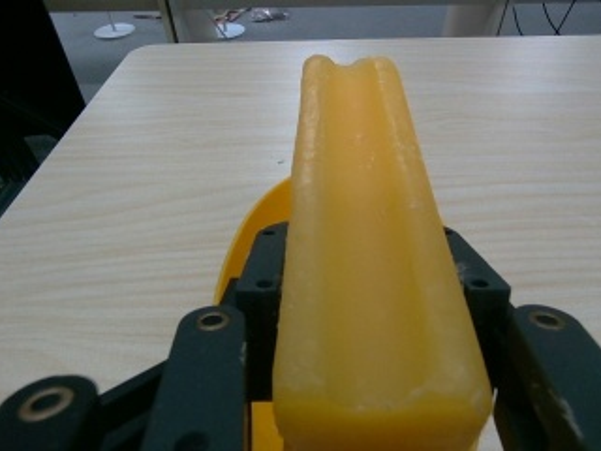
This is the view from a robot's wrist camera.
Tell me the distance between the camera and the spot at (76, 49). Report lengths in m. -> Approx. 2.047 metres
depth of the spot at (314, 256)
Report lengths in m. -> Approx. 0.074 metres
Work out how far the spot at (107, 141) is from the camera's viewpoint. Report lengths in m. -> Approx. 0.276 metres
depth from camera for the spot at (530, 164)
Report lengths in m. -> Approx. 0.244 metres
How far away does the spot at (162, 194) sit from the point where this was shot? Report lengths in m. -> Approx. 0.235 metres
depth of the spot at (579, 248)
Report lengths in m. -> Approx. 0.194 metres
